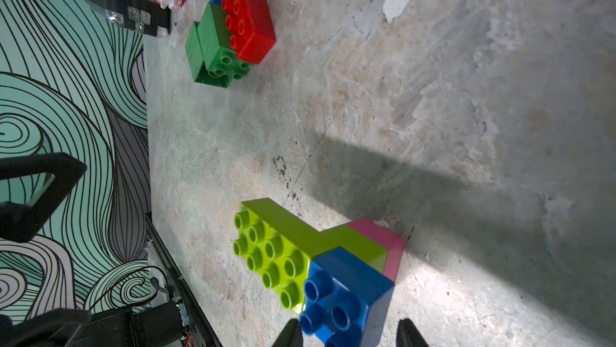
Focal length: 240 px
> If every pixel's y is replaced by the image height minus y, which side of the blue brick located at column 348, row 291 does the dark green lego brick located at column 223, row 64 land on, right or left?
A: right B: left
B
> If the dark green lego brick located at column 223, row 64 is handed over to where the blue brick located at column 348, row 291 sits, which way does it travel in the image, right or left?
A: left B: right
B
